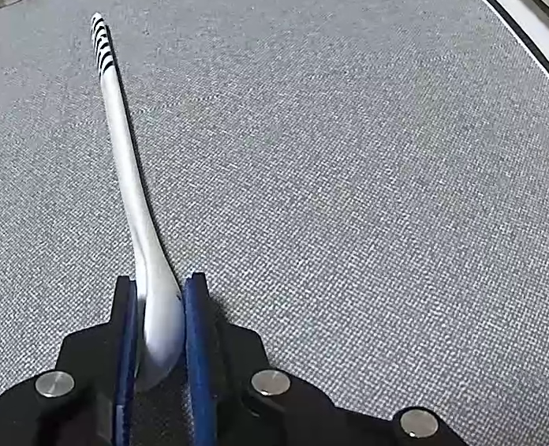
### When you look at this photo, can you tell me which of the two, the spot at (440, 99) or the spot at (432, 434), is positioned farther away from the camera that took it?
(A) the spot at (440, 99) (B) the spot at (432, 434)
(A)

### Tell me whether the spot at (231, 103) is closer to the camera than the spot at (82, 352).
(A) No (B) Yes
(A)

### Which of these is closer to the viewer: the spot at (262, 416) or the spot at (511, 81)?
(A) the spot at (511, 81) (B) the spot at (262, 416)
(B)

### Report the point-to-point distance between the spot at (432, 434) and the spot at (262, 416).
(A) 0.015 meters (B) 0.008 meters (C) 0.030 meters
(C)

### Estimate how far the spot at (231, 103) lies from the spot at (440, 99) in the physical scene.
(A) 0.138 meters (B) 0.079 meters
(B)

### In this picture, how far from the camera is the spot at (342, 144)?
(A) 0.049 meters (B) 0.108 meters (C) 0.160 meters (D) 0.072 meters
(C)

